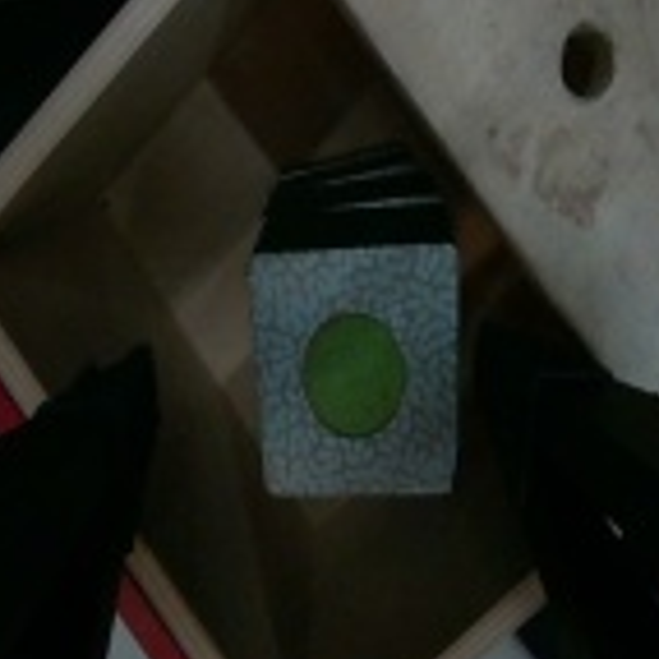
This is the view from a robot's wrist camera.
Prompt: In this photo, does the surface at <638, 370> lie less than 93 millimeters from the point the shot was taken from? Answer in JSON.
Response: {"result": false}

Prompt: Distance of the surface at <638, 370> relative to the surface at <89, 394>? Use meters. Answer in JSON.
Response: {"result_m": 0.091}

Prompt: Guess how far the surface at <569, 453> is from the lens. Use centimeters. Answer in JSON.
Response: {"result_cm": 11.4}

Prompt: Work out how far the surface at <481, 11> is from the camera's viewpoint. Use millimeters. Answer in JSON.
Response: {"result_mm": 115}

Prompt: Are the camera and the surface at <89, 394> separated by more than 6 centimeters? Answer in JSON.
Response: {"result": true}

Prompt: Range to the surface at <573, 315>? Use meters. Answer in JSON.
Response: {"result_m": 0.122}

